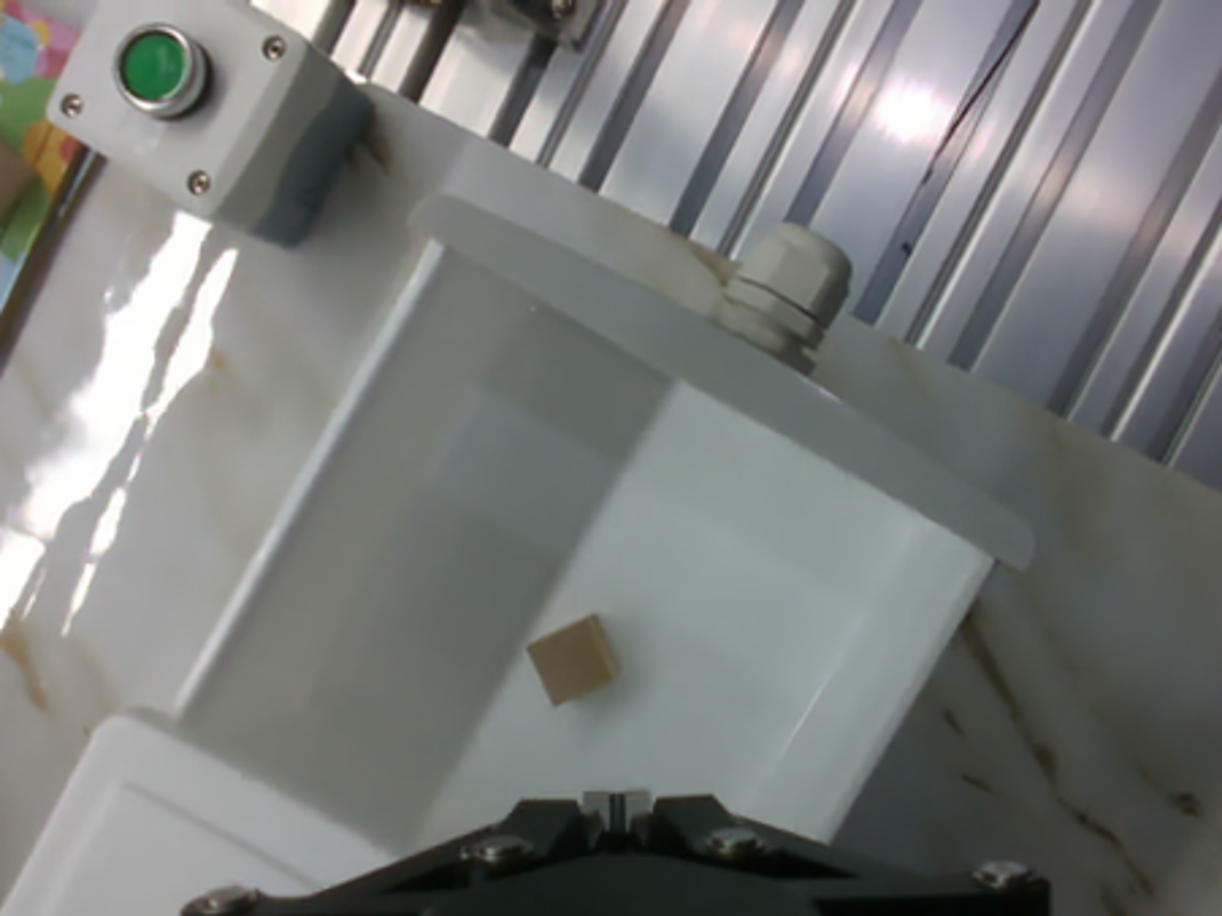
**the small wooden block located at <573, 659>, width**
About 0.02 metres.

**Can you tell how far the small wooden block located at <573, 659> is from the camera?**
About 0.36 metres.

